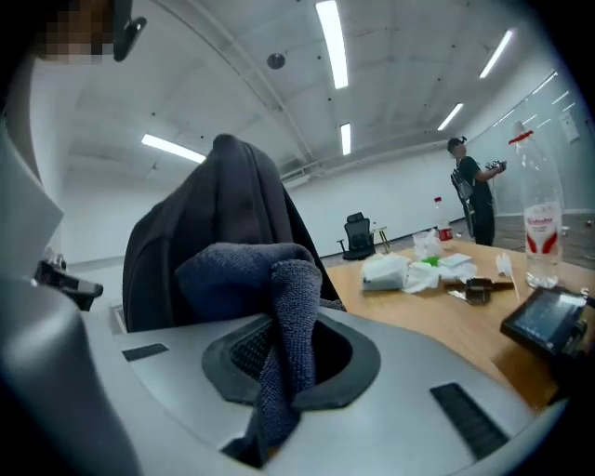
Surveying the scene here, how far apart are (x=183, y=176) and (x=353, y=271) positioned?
4.168 meters

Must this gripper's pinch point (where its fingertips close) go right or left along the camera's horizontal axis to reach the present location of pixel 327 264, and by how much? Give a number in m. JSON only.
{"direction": "right", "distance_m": 0.939}

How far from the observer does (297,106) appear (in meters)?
2.338

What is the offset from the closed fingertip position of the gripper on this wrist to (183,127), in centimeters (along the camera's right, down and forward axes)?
(-204.3, -206.0, 168.6)

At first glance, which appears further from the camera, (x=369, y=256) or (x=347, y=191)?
(x=347, y=191)

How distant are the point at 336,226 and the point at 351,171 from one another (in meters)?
1.983

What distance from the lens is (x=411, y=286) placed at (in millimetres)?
322

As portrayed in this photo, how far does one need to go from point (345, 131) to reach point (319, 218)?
2.904 m

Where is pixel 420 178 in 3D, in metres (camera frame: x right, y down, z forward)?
(4.175, -1.905, 3.546)

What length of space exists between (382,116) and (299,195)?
3.716m

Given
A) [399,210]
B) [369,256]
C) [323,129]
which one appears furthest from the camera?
[399,210]

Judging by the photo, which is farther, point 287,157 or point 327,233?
point 327,233

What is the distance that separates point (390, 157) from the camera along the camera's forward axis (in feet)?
12.643

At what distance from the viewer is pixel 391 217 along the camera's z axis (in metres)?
3.992

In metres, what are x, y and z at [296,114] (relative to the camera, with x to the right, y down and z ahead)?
(0.032, -2.715, 2.565)

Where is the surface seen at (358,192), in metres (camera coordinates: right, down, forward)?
(2.120, -1.448, 4.339)

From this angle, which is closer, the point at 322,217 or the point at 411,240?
the point at 411,240

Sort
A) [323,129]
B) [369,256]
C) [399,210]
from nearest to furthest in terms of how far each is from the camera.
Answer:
1. [369,256]
2. [323,129]
3. [399,210]

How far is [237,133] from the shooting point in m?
2.525

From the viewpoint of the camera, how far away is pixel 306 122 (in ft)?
9.385

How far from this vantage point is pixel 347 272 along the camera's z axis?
0.669m

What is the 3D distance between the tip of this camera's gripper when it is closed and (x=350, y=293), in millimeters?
416

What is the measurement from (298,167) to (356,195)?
83.64 inches

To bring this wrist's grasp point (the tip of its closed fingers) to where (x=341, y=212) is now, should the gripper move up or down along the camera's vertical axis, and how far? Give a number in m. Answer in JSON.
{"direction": "up", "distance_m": 0.859}

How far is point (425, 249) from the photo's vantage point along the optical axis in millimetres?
409

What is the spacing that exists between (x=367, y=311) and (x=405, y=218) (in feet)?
16.260

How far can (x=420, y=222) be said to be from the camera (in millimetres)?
3669
